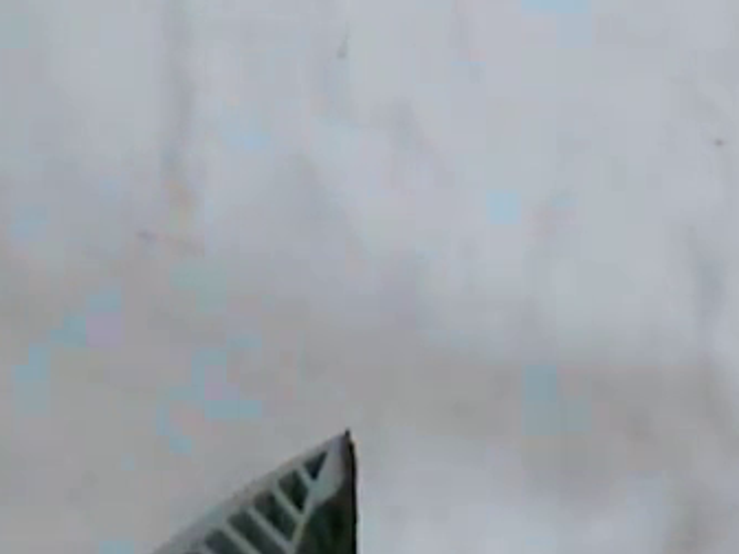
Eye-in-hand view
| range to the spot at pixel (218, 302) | 14.3 centimeters. |
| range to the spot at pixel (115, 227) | 14.4 centimeters. |
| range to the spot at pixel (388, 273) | 13.9 centimeters. |
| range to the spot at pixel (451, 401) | 14.0 centimeters. |
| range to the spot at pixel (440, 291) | 13.8 centimeters. |
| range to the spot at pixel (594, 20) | 13.1 centimeters. |
